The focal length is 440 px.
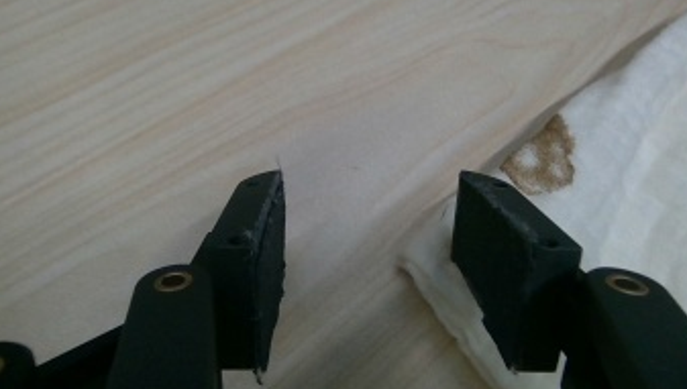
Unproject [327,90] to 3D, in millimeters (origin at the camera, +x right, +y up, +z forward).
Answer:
(-5, 34, 143)

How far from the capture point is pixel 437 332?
4.36 inches

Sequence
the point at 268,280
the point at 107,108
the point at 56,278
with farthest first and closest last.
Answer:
the point at 107,108 > the point at 56,278 > the point at 268,280

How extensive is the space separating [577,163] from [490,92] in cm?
3.5

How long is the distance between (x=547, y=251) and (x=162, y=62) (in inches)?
5.16

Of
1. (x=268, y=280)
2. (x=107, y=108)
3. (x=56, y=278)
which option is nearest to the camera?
(x=268, y=280)

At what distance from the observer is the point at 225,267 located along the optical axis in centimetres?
7.1

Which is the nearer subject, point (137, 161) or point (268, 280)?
point (268, 280)

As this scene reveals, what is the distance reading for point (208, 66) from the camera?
14.5cm

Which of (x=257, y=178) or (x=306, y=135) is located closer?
(x=257, y=178)

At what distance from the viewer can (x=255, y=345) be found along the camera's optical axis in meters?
0.074

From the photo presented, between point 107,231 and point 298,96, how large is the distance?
0.069 metres

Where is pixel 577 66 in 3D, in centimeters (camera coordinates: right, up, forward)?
(8.1, 4.4, 15.2)

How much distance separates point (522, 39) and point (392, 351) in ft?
0.384

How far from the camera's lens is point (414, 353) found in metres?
0.108

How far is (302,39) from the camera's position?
0.152m

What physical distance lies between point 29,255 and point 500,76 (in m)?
0.150

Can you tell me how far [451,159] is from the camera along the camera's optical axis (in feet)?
0.436

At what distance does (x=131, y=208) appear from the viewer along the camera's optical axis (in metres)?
0.122

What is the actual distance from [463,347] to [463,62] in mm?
93

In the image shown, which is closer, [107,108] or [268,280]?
[268,280]

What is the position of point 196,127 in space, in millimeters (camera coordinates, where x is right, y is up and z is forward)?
(-45, 21, 134)

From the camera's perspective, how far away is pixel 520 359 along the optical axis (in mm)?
76
